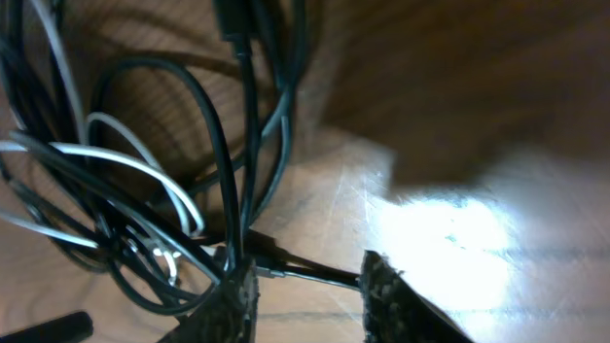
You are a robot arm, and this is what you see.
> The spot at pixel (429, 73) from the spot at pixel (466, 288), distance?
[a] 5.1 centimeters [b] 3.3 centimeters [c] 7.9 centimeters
[c] 7.9 centimeters
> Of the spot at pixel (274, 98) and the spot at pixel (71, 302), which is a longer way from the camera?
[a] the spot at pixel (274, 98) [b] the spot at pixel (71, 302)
[b] the spot at pixel (71, 302)
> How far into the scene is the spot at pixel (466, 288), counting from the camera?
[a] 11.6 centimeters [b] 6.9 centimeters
[a] 11.6 centimeters
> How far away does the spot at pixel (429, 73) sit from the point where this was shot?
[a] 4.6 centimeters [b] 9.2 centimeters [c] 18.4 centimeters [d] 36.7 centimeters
[b] 9.2 centimeters
